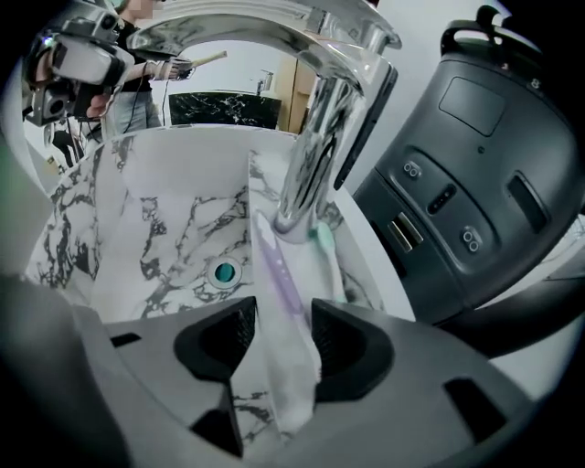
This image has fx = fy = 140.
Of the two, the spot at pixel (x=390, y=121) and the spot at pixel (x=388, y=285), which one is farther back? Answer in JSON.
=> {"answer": "spot at pixel (x=390, y=121)"}
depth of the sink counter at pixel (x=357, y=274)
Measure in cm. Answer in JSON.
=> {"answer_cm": 10.7}
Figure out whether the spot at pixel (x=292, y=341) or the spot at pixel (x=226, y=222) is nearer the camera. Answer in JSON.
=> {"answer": "spot at pixel (x=292, y=341)"}
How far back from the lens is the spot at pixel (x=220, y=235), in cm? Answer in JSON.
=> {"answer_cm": 26.6}
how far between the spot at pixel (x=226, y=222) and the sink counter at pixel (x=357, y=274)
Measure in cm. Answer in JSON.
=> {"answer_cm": 27.2}
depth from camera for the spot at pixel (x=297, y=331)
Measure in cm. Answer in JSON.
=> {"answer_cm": 10.5}
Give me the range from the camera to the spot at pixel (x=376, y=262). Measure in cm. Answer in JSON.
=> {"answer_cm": 10.5}
